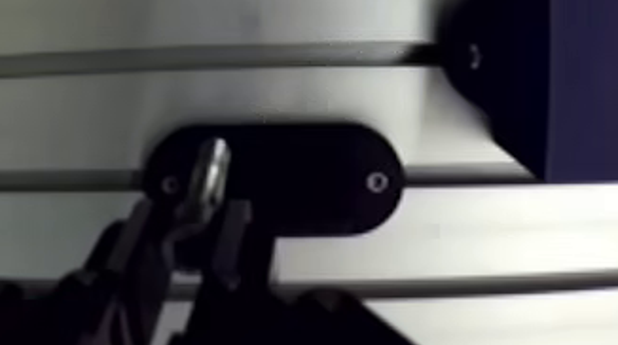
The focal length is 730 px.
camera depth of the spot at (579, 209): 0.302 m
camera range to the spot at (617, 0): 0.213 m
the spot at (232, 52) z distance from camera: 0.295 m
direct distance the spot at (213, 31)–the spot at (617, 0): 0.154 m
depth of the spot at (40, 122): 0.295 m
